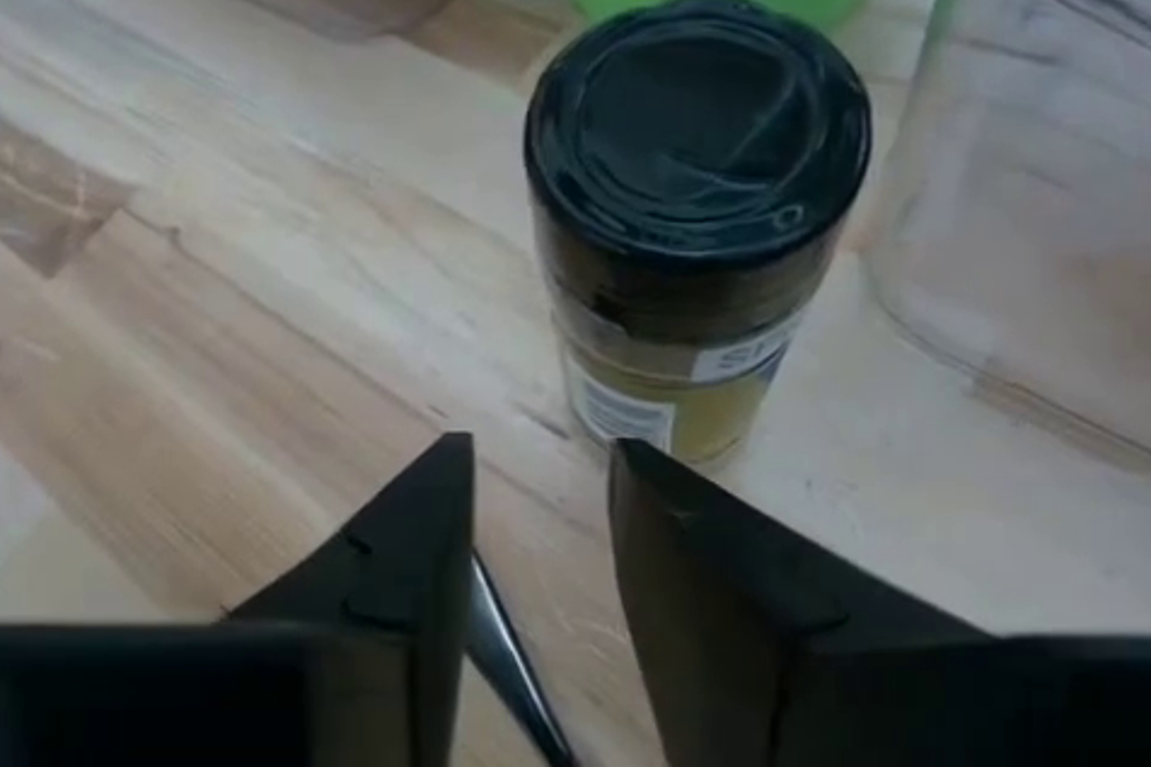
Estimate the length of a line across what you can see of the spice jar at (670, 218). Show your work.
Physical size ≈ 4.3 cm
Edge pixels: (525, 159), (819, 279)
Size in the image = √((819 - 525)² + (279 - 159)²) = 318 px
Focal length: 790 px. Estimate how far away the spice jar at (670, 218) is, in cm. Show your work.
Distance from the camera = focal length × physical size / size in the image = 790 × 4.3 / 318 = 10.7 cm
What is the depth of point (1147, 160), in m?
0.198
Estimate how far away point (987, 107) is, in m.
0.213
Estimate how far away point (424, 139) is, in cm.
24.3
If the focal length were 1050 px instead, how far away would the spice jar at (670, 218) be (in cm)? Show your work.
Distance from the camera = focal length × physical size / size in the image = 1050 × 4.3 / 318 = 14.2 cm
